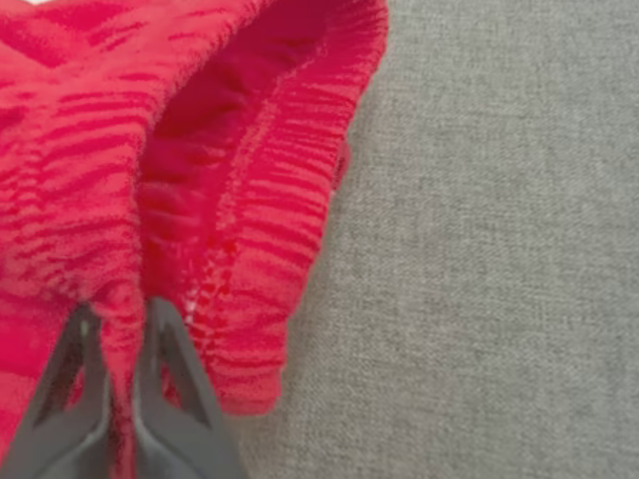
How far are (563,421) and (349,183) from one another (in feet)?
0.210

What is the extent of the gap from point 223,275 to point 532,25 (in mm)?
116

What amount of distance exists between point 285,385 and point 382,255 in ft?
0.118

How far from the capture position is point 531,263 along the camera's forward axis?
0.156 m

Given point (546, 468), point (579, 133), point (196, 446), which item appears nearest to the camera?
point (196, 446)

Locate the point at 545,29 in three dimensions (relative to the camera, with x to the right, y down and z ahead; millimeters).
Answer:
(56, -54, 198)

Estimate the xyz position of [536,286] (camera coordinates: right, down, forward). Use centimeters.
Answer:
(4.2, 0.9, 15.3)

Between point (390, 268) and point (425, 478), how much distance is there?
0.142 feet

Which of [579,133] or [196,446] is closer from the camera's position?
[196,446]

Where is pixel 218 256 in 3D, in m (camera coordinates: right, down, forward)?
(-0.019, 0.003, 0.133)

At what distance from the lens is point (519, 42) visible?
19.4cm

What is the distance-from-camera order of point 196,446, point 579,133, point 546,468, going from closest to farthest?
point 196,446, point 546,468, point 579,133

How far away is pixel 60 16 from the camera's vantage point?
0.569 ft

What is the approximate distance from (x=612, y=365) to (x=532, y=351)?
0.045 feet

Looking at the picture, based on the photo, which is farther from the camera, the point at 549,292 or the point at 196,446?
the point at 549,292

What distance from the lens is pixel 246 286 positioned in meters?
0.131

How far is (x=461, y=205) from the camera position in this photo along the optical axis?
0.537 feet

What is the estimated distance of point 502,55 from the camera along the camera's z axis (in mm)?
192

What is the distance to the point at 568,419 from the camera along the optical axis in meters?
0.138

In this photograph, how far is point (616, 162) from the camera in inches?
6.75

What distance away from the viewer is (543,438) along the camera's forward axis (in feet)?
0.446

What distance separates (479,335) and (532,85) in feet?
0.232

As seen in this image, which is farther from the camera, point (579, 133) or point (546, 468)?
point (579, 133)
